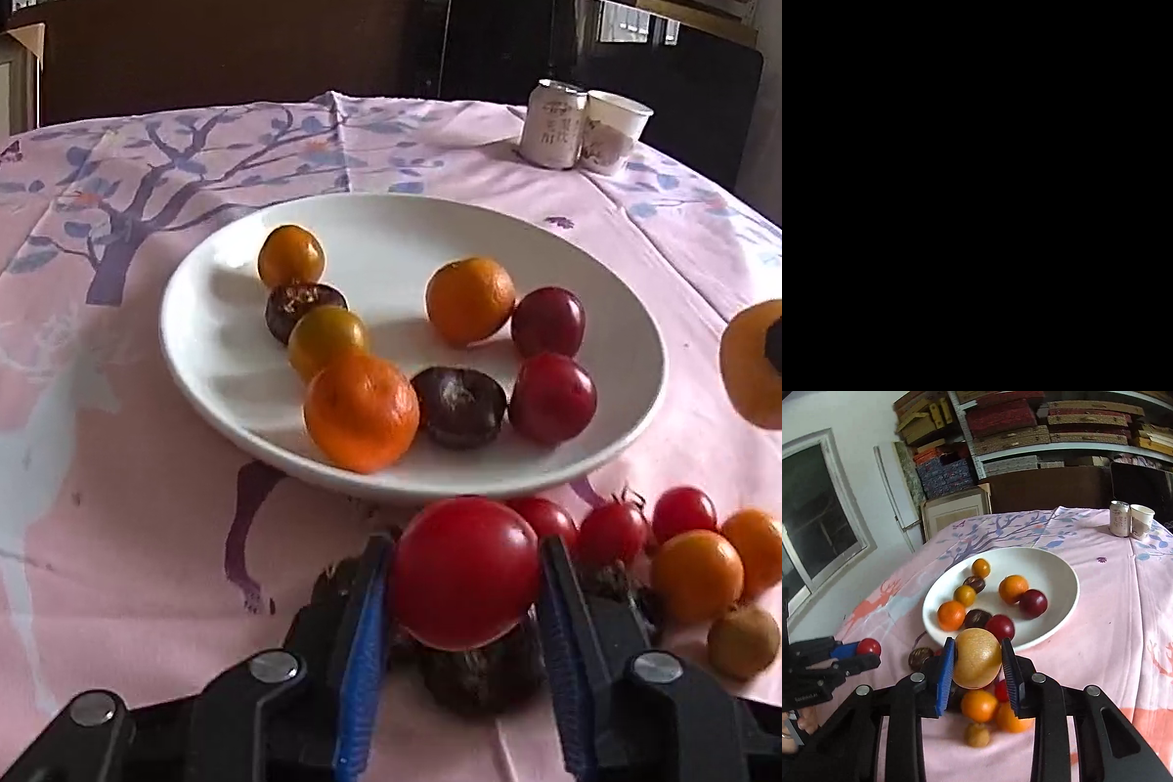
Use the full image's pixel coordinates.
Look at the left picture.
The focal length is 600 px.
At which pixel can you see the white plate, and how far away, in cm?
(412, 341), 31.9 cm

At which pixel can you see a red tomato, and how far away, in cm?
(466, 568), 10.7 cm

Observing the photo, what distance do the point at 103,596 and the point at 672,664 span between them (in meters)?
0.19

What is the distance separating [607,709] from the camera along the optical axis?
6.9cm

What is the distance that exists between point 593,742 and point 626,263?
430 mm

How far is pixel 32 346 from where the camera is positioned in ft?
0.96

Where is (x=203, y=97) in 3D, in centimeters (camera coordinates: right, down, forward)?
(-40.9, -61.2, 111.6)

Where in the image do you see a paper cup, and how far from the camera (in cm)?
[615, 130], 56.9 cm

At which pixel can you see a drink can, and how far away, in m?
[555,125], 0.568 m

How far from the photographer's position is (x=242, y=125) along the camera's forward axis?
23.34 inches

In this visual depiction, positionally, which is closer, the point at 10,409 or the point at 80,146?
the point at 10,409

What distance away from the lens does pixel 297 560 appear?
0.714 ft

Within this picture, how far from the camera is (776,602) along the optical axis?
207 millimetres

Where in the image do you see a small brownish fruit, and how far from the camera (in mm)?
(743, 641), 175 mm

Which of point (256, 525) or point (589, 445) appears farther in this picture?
point (589, 445)

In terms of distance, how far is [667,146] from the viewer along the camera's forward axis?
1.39m

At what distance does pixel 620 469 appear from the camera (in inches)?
10.40

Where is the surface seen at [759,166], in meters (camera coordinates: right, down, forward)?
(1.066, -0.679, 1.443)

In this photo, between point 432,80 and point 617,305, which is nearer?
point 617,305

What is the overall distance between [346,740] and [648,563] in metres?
0.19

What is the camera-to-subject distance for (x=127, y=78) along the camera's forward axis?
1041 mm

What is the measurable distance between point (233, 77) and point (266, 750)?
1304mm
